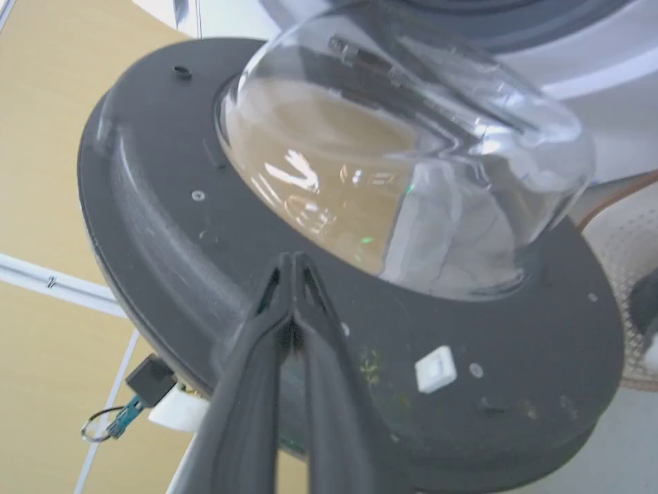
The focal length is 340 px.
<question>How far from the camera would you say the surface at column 28, row 62 is?</question>
<answer>91.9 cm</answer>
<question>Please tell me the depth of the surface at column 29, row 129 as seen from the camera.</question>
<answer>92.9 cm</answer>
<question>what is distance of the surface at column 6, row 205 to the camera</question>
<answer>95.2 cm</answer>
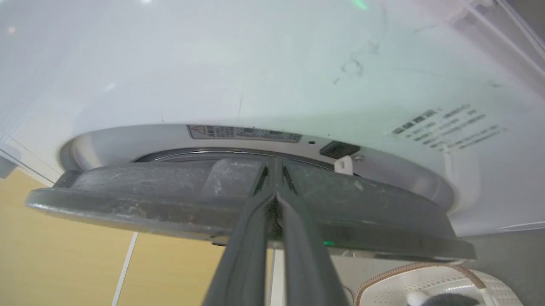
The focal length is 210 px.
<question>How far from the camera would you say the surface at column 500, row 59 is?</question>
<answer>6.4 cm</answer>
<question>Please tell me the depth of the surface at column 386, row 70 as seen from the camera.</question>
<answer>7.0 cm</answer>
<question>what is distance of the surface at column 466, row 80 to the camera</question>
<answer>7.1 cm</answer>
